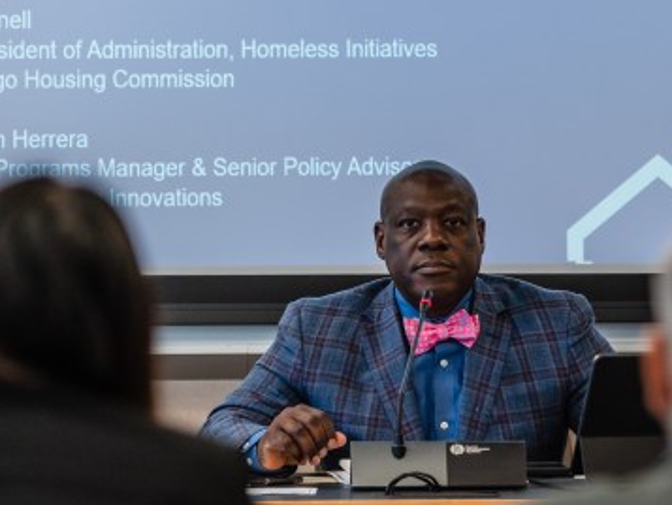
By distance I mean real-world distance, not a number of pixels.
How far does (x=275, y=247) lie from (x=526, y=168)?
0.67 m

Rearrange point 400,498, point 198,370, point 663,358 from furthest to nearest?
point 198,370 → point 400,498 → point 663,358

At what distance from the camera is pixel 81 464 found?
291cm

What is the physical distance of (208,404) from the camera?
9276 millimetres

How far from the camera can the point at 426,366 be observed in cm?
774

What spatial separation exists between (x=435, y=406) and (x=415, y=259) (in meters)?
0.39

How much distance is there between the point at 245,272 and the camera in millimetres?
9260

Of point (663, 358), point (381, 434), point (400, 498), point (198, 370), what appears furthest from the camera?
point (198, 370)

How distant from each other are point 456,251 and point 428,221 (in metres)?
0.09

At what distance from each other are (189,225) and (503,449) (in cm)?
305

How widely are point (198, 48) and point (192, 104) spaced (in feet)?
0.47

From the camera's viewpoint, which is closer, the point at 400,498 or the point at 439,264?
the point at 400,498

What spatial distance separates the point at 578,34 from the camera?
30.2 ft

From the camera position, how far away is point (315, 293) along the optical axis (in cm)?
926

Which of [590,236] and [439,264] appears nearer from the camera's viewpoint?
[439,264]

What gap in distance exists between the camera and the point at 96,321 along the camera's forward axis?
3.06 metres

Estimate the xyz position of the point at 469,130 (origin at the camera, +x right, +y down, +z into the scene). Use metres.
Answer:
(0.34, -0.31, 9.19)

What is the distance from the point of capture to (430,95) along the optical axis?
9195 millimetres

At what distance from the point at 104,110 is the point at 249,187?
41 centimetres

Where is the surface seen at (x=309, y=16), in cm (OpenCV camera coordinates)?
(-7, -60, 920)

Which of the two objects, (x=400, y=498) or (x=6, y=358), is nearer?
(x=6, y=358)

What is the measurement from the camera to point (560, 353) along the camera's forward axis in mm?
7668

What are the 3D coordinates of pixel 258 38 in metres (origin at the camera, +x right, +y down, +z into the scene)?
(-0.19, -0.54, 9.20)
